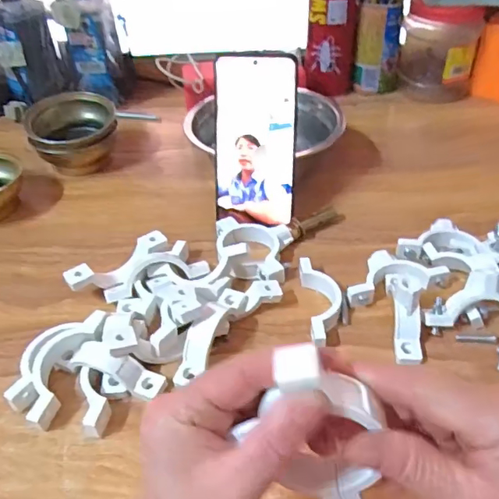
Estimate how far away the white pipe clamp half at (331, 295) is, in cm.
40.9
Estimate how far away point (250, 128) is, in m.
0.47
